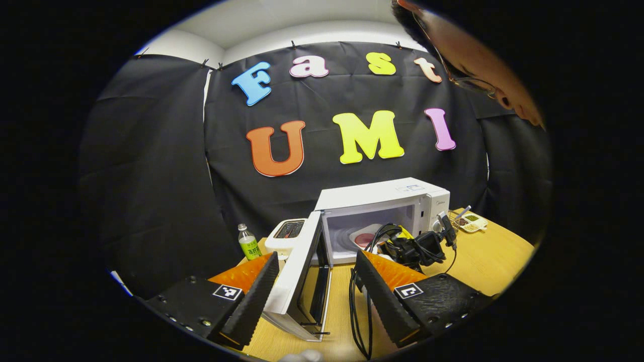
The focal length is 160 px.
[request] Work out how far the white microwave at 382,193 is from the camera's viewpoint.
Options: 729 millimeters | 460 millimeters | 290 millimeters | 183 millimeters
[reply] 460 millimeters
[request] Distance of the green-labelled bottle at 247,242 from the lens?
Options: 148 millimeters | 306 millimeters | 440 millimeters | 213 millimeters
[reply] 440 millimeters
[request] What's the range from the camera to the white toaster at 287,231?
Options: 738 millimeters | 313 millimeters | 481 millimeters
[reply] 481 millimeters
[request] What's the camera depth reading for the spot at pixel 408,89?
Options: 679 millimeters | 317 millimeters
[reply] 679 millimeters
